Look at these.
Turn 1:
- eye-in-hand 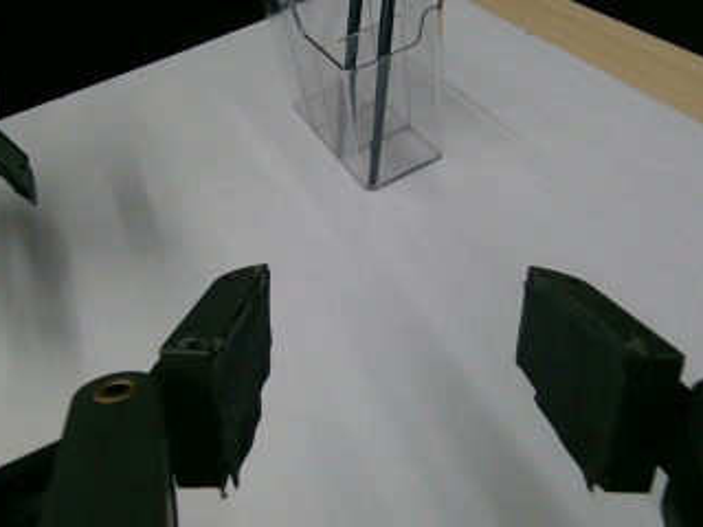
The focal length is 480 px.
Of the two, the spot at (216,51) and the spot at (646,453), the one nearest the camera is the spot at (646,453).
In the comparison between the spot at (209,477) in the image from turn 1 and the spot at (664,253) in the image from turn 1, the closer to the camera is the spot at (209,477) in the image from turn 1.
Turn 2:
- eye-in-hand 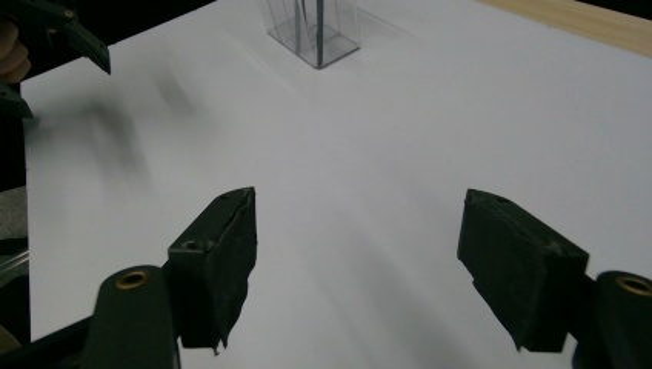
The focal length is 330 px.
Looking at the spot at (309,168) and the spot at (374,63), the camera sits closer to the spot at (309,168).
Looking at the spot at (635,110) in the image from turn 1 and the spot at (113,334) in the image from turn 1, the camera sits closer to the spot at (113,334) in the image from turn 1.
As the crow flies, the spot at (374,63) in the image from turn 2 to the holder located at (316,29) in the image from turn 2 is 67 mm.
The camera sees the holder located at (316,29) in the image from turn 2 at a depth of 320 mm.
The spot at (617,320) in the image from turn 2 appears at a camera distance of 55 mm.
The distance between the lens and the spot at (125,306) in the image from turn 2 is 59 mm.
